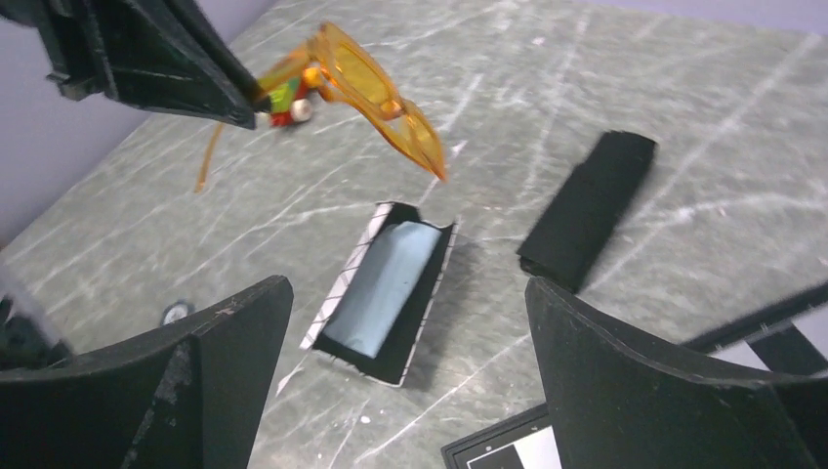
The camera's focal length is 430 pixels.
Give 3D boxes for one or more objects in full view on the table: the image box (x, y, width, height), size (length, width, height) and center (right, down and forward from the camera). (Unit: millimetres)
open glasses case: [300, 202, 159, 185], [161, 93, 37], [-21, 47, 391] mm

